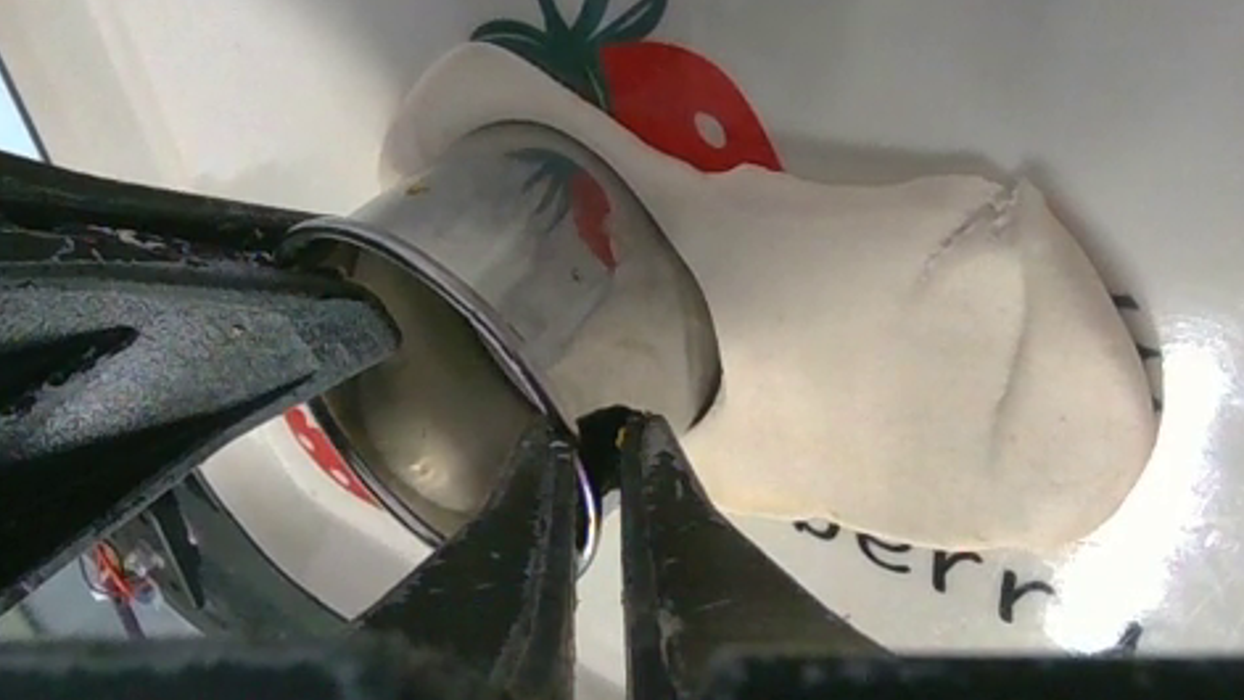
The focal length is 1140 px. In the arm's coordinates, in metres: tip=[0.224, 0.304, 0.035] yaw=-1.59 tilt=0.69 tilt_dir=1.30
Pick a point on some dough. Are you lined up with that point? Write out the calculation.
Dough: pixel (920, 355)
Going straight down, the gripper lands at: (702, 346)
Error right in the image ≈ 0.032 m
Error up in the image ≈ 0.020 m
Image right, in the arm's axes = (cos(yaw), sin(yaw)) = (cos(-1.59), sin(-1.59)) = (-0.019, -1.000)
Image up, in the arm's axes = (-sin(yaw), cos(yaw)) = (1.000, -0.019)
Move = error right × image right + error up × image up = 0.032 × (-0.019, -1.000) + 0.020 × (1.000, -0.019) = (0.019, -0.032) m
Goal = tip + move = (0.224, 0.304) + (0.019, -0.032) = (0.243, 0.272) m
Distance to move = √(0.019² + (-0.032)²) = 0.037 m
Lined up (within 0.02 m)? 0.037 ≥ 0.02, so no
